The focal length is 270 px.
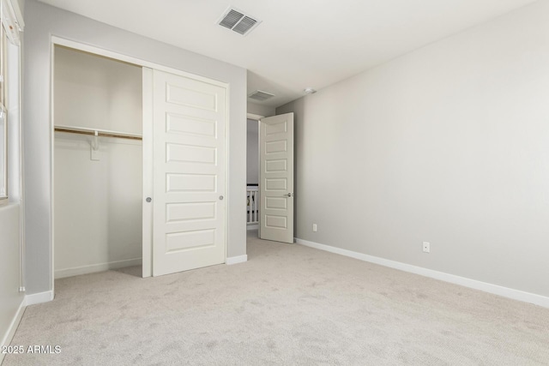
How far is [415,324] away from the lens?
1.99m

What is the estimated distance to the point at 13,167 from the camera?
6.88ft

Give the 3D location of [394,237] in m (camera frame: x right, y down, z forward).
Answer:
(1.54, 0.71, 3.49)

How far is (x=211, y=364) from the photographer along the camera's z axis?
1.52 metres

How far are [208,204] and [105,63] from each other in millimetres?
2146

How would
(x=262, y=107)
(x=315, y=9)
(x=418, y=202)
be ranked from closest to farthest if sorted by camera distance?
(x=315, y=9) < (x=418, y=202) < (x=262, y=107)

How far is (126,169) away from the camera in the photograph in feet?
11.4

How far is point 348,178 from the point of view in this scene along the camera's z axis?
411cm

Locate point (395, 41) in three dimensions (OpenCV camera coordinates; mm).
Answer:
(1368, -1606, 3074)

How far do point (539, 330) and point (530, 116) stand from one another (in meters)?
1.79

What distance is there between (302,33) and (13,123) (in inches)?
107

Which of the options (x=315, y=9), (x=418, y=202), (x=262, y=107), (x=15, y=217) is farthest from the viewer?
(x=262, y=107)

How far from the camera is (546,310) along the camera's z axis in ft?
7.40

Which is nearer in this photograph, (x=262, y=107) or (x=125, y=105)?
(x=125, y=105)

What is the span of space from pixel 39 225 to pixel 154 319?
1362 mm

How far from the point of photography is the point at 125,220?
349 centimetres

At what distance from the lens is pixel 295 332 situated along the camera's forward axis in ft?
6.12

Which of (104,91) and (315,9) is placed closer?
(315,9)

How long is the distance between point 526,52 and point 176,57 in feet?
11.6

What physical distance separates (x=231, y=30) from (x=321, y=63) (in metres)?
1.34

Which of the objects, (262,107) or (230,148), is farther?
(262,107)

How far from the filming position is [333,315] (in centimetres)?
211

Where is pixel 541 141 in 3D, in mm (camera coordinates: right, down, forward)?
(2350, -362, 2383)
